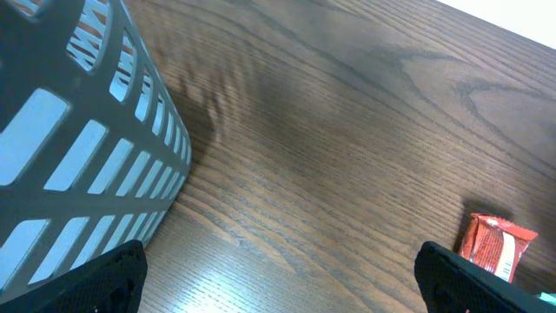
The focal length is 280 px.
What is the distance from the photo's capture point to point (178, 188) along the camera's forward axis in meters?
0.253

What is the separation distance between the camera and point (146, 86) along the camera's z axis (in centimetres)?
16.6

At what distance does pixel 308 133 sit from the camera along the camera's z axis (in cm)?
29.0

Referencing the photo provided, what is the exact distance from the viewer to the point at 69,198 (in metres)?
0.109

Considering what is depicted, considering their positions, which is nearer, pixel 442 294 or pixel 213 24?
pixel 442 294

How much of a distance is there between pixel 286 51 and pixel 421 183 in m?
0.199

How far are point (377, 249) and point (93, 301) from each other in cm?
25.0

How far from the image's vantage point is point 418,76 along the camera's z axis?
1.021 feet

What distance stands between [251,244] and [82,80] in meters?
0.207

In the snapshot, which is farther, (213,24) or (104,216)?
(213,24)

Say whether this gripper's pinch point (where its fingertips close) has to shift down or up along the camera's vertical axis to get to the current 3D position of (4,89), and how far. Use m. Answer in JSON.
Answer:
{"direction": "up", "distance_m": 0.051}

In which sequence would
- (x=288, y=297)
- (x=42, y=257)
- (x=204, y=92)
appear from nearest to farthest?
(x=42, y=257) → (x=288, y=297) → (x=204, y=92)

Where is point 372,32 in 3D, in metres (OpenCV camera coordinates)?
(0.106, -0.142, 0.320)

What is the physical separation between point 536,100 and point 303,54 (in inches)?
10.45

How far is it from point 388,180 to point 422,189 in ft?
0.118

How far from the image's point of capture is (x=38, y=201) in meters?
0.094

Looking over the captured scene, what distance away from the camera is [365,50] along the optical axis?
12.38 inches

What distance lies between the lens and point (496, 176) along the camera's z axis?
292 millimetres

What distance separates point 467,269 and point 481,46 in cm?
35.0

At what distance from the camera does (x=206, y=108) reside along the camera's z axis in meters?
0.288

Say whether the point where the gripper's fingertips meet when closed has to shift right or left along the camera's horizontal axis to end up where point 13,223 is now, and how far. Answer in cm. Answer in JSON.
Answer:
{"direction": "left", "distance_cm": 8.3}

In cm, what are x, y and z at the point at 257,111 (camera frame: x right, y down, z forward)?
(-2.3, -4.7, 29.1)

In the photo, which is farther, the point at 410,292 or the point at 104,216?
the point at 410,292

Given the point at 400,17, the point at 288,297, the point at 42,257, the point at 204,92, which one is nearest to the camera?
the point at 42,257

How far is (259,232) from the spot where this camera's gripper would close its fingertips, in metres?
0.177

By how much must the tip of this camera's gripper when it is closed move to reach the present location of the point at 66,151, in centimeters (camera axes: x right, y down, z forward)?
(-7.4, -3.6, 0.3)

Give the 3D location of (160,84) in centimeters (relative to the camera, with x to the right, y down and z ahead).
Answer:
(-7.1, -4.3, 16.8)
